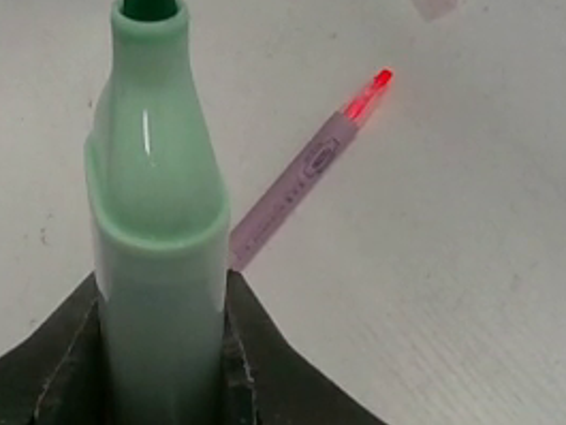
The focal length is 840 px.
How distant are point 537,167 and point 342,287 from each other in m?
0.08

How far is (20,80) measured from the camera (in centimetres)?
33.8

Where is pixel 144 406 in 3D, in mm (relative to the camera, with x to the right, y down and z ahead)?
(-18, 25, 108)

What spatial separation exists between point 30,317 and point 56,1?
13.6 centimetres

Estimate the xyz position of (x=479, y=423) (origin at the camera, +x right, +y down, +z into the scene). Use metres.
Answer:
(0.064, 0.069, 0.282)

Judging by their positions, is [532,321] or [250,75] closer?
[532,321]

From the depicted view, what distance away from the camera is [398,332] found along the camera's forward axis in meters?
0.29

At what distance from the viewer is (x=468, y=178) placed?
1.013ft

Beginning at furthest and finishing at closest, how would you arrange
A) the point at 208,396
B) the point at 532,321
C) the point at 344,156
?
1. the point at 344,156
2. the point at 532,321
3. the point at 208,396

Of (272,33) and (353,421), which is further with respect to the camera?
(272,33)

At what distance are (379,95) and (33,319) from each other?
6.07 inches

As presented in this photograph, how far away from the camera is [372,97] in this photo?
31.6cm

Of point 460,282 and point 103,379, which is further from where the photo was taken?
point 460,282

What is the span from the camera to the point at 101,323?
0.11m

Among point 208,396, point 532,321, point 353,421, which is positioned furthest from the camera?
point 532,321

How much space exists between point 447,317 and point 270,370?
0.669ft

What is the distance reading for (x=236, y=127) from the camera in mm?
323

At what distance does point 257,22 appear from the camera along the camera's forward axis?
1.105 feet

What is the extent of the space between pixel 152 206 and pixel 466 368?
22.4cm

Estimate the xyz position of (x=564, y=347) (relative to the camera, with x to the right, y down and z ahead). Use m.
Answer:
(0.093, 0.045, 0.288)

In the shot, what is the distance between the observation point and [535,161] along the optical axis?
0.31m

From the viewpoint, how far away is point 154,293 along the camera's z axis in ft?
0.30

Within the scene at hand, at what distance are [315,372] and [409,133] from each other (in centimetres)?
22.5
